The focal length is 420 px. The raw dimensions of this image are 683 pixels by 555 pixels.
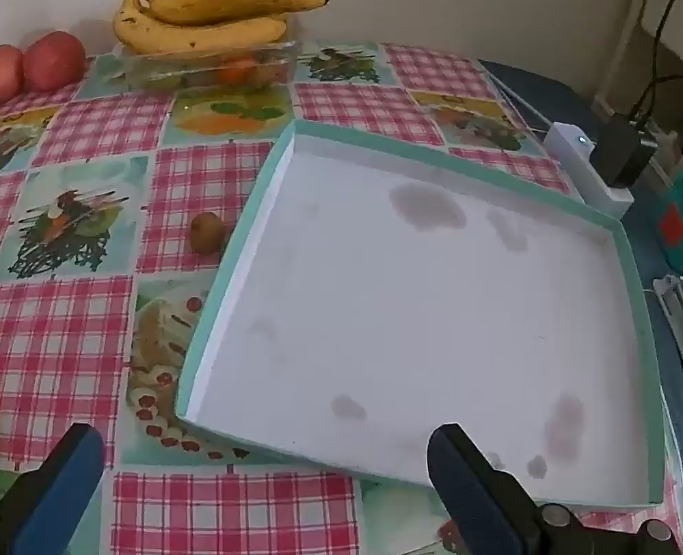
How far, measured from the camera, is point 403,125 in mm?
364

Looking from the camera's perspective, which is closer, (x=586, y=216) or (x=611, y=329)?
(x=611, y=329)

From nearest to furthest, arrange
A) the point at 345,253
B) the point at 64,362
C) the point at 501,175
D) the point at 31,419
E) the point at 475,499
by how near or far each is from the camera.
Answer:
the point at 475,499, the point at 31,419, the point at 64,362, the point at 345,253, the point at 501,175

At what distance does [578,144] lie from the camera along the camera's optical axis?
1.236 ft

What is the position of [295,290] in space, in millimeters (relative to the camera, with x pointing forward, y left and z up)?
(248, 28, -8)

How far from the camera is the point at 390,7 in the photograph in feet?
1.514

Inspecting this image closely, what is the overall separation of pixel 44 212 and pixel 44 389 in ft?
0.504

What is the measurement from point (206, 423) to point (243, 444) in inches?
0.92

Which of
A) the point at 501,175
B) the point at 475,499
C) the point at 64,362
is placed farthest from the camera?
the point at 501,175

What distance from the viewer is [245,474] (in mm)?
184

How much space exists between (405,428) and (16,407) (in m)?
0.221

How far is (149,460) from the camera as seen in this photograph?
0.587 ft

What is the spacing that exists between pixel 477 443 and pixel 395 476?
0.168ft

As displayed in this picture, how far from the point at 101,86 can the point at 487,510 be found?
0.500m

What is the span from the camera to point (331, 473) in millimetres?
192

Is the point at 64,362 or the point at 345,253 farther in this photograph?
the point at 345,253

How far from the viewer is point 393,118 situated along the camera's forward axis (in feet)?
1.212

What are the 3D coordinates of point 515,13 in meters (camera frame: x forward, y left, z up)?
(0.471, -0.263, 0.370)

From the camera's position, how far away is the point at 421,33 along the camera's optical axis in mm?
493

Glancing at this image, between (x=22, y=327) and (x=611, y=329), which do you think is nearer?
(x=22, y=327)

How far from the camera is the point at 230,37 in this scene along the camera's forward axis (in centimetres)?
33.4

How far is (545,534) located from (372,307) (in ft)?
0.630

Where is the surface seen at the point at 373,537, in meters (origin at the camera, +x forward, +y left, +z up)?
(0.175, -0.021, -0.124)
